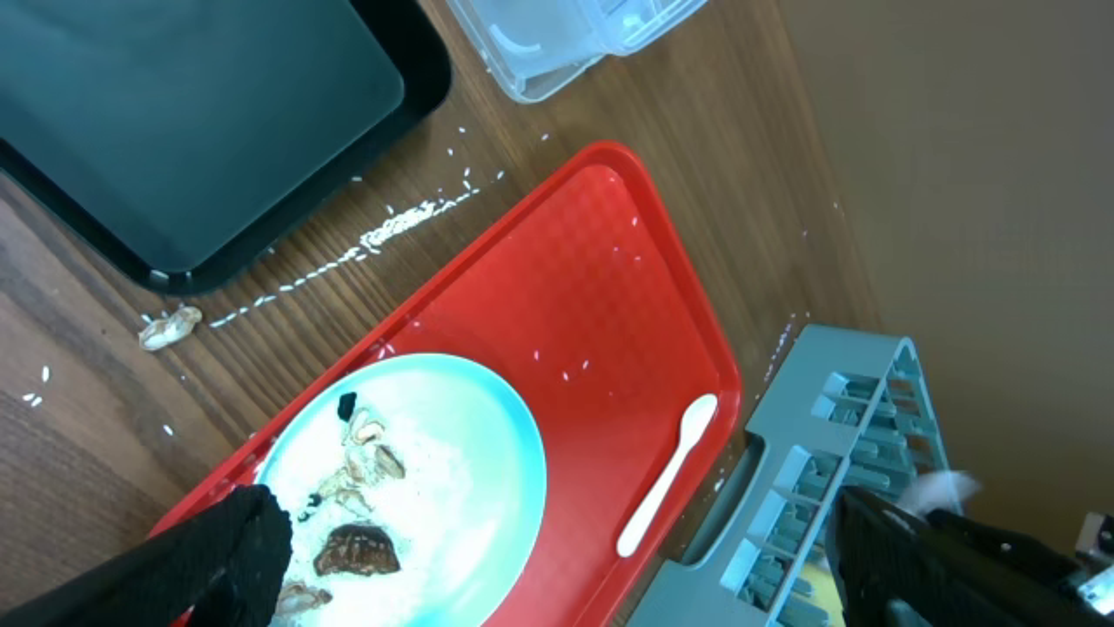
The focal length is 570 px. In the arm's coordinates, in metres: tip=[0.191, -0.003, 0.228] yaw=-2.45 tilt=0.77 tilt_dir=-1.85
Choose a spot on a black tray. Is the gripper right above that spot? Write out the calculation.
Black tray: pixel (401, 26)
Where the gripper would land: (256, 359)
Error right in the image ≈ 0.067 m
Error up in the image ≈ 0.175 m
Image right, in the arm's axes = (cos(yaw), sin(yaw)) = (cos(-2.45), sin(-2.45)) = (-0.770, -0.638)
Image up, in the arm's axes = (-sin(yaw), cos(yaw)) = (0.638, -0.770)
Move = error right × image right + error up × image up = 0.067 × (-0.770, -0.638) + 0.175 × (0.638, -0.770) = (0.060, -0.177) m
Target = tip + move = (0.191, -0.003) + (0.060, -0.177) = (0.251, -0.180) m
Distance to move = √(0.060² + (-0.177)²) = 0.187 m
Lined up (within 0.02 m)? 0.187 ≥ 0.02, so no
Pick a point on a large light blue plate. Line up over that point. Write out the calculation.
Large light blue plate: pixel (442, 389)
Where the gripper would land: (256, 359)
Error right in the image ≈ 0.100 m
Error up in the image ≈ -0.025 m
Image right, in the arm's axes = (cos(yaw), sin(yaw)) = (cos(-2.45), sin(-2.45)) = (-0.770, -0.638)
Image up, in the arm's axes = (-sin(yaw), cos(yaw)) = (0.638, -0.770)
Move = error right × image right + error up × image up = 0.100 × (-0.770, -0.638) + (-0.025) × (0.638, -0.770) = (-0.093, -0.045) m
Target = tip + move = (0.191, -0.003) + (-0.093, -0.045) = (0.098, -0.048) m
Distance to move = √((-0.093)² + (-0.045)²) = 0.103 m
Lined up before the move (within 0.02 m)? 0.103 ≥ 0.02, so no
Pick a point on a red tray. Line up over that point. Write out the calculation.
Red tray: pixel (566, 302)
Where the gripper would land: (256, 359)
Error right in the image ≈ 0.202 m
Error up in the image ≈ 0.026 m
Image right, in the arm's axes = (cos(yaw), sin(yaw)) = (cos(-2.45), sin(-2.45)) = (-0.770, -0.638)
Image up, in the arm's axes = (-sin(yaw), cos(yaw)) = (0.638, -0.770)
Move = error right × image right + error up × image up = 0.202 × (-0.770, -0.638) + 0.026 × (0.638, -0.770) = (-0.139, -0.149) m
Target = tip + move = (0.191, -0.003) + (-0.139, -0.149) = (0.052, -0.152) m
Distance to move = √((-0.139)² + (-0.149)²) = 0.204 m
Lined up before the move (within 0.02 m)? 0.204 ≥ 0.02, so no
